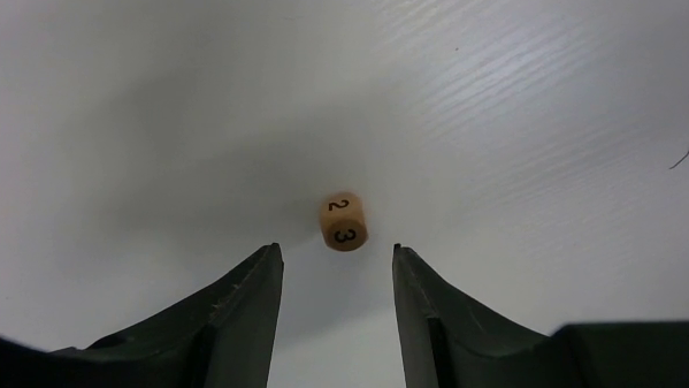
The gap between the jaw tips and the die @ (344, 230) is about 0.010 metres.
